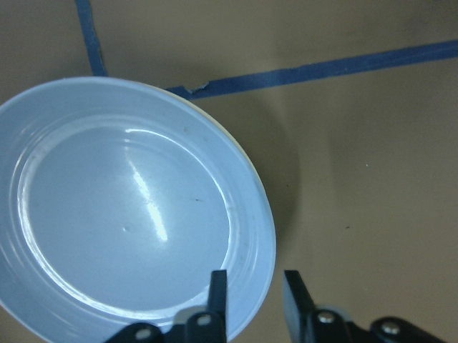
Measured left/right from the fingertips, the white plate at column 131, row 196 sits 8.1 cm to the left.
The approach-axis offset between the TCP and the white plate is 7.4 cm.
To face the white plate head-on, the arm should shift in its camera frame up.
